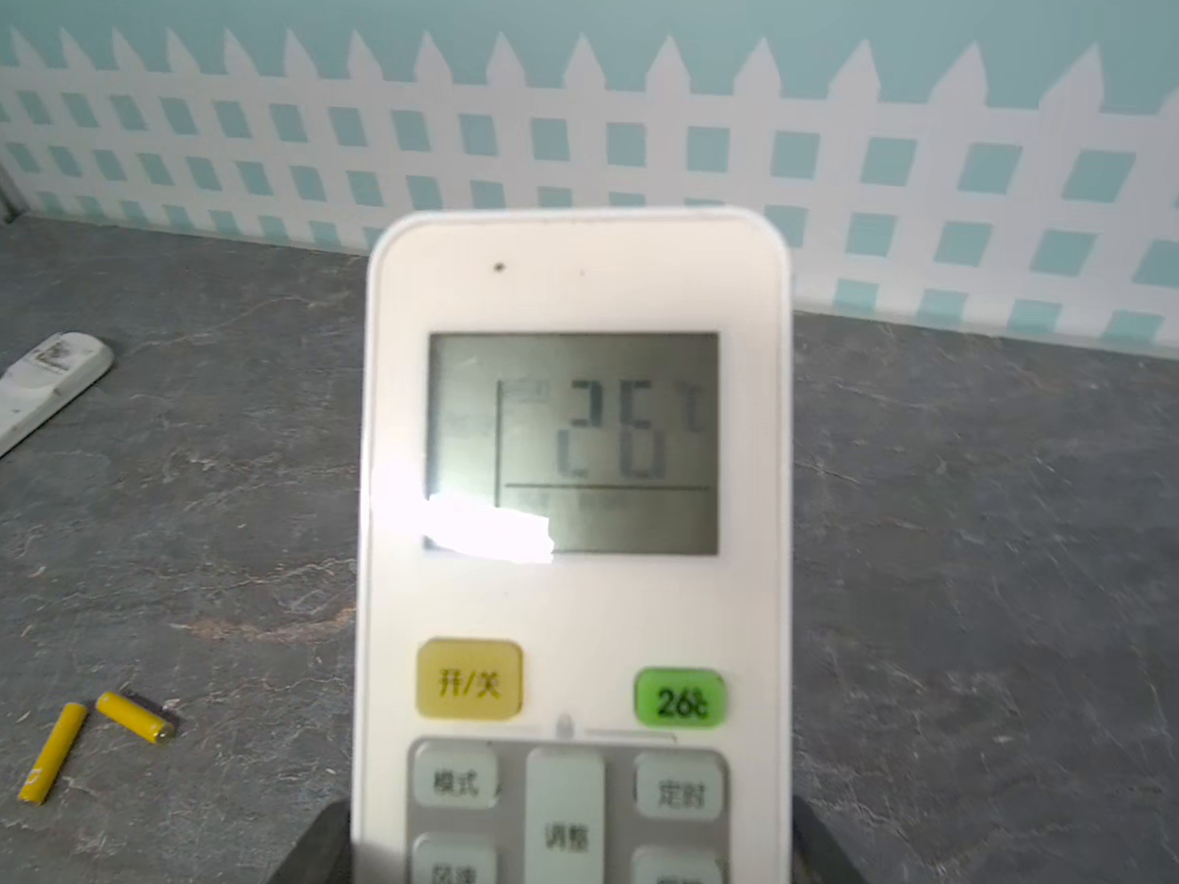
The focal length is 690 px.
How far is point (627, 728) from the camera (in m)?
0.08
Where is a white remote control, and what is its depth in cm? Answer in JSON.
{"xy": [573, 819], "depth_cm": 8.0}
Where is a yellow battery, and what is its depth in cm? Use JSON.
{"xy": [51, 759], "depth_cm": 32.4}
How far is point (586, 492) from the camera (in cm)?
8.4
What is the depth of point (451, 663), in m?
0.08
